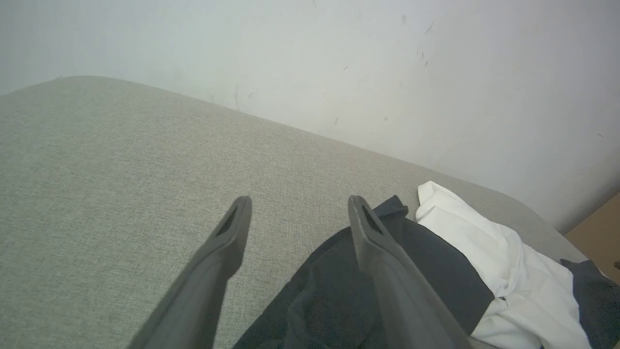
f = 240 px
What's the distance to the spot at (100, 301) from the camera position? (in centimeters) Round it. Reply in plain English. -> It's roughly 15 centimetres from the lens.
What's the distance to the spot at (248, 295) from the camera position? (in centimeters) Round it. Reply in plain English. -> It's roughly 18 centimetres from the lens.
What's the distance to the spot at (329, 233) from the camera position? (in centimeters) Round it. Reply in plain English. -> It's roughly 25 centimetres from the lens.
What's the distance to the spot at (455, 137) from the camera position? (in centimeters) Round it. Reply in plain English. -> It's roughly 67 centimetres from the lens.
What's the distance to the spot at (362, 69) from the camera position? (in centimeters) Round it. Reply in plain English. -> It's roughly 56 centimetres from the lens.
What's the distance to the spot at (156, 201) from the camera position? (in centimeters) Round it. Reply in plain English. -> It's roughly 21 centimetres from the lens.
